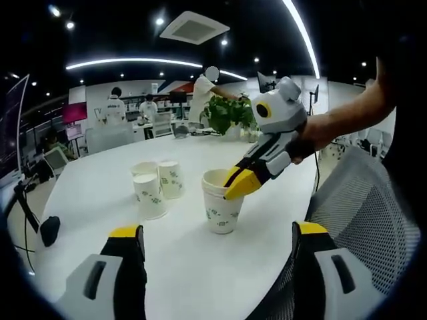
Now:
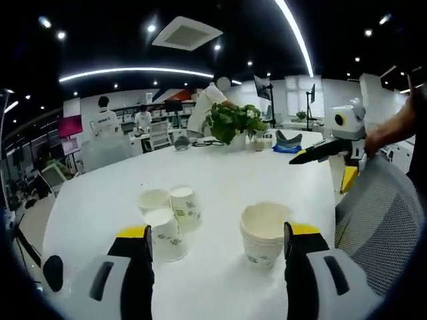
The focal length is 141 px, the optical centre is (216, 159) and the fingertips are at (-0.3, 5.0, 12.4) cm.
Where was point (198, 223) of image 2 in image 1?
[180, 193]
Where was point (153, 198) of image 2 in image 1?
[144, 166]
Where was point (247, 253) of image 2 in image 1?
[209, 207]
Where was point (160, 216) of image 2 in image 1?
[146, 177]
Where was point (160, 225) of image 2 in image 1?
[145, 182]
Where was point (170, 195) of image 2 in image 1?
[158, 165]
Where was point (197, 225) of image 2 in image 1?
[179, 194]
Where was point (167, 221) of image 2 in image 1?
[151, 179]
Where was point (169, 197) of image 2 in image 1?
[157, 167]
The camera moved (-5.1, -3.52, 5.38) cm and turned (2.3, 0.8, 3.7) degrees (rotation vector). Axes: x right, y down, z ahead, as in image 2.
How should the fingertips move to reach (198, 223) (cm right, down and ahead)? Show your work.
Match in image 1: (180, 193)
Lens distortion: too large to triangulate
Estimated depth: about 27.9 cm
Right of the camera: about -3.9 cm
Down from the camera: about 13.8 cm
From the fingertips = (right, down, depth) - fingertips = (-3.9, 13.8, 27.9) - (-0.3, 5.0, 12.4) = (-3.6, 8.8, 15.5) cm
Is that point where the fingertips would close? no
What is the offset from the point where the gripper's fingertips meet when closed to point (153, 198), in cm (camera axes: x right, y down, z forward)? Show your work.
Match in image 1: (144, 166)
Lens distortion: too large to triangulate
Estimated depth: about 25.7 cm
Right of the camera: about -12.7 cm
Down from the camera: about 7.9 cm
From the fingertips = (right, down, depth) - fingertips = (-12.7, 7.9, 25.7) - (-0.3, 5.0, 12.4) = (-12.4, 2.9, 13.3) cm
Is that point where the fingertips would close? no
